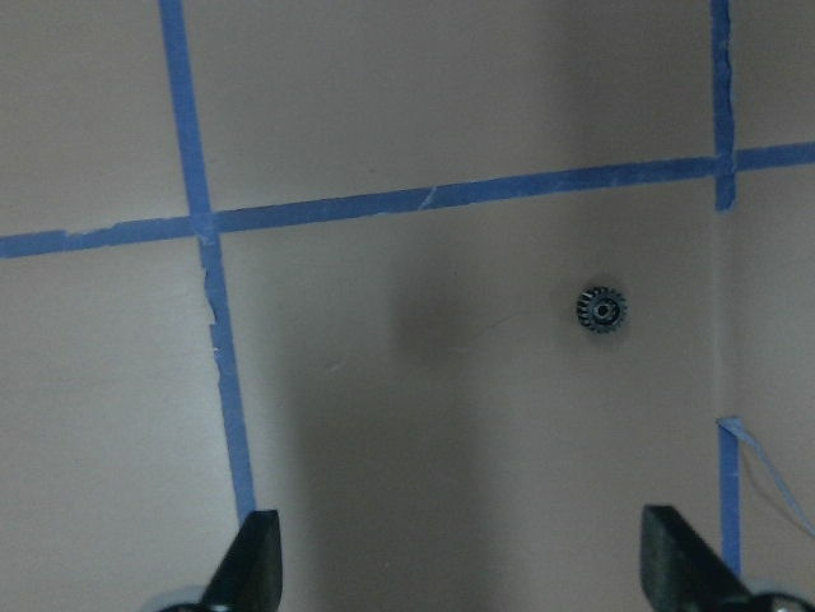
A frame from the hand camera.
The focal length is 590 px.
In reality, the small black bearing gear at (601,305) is 23 mm wide.
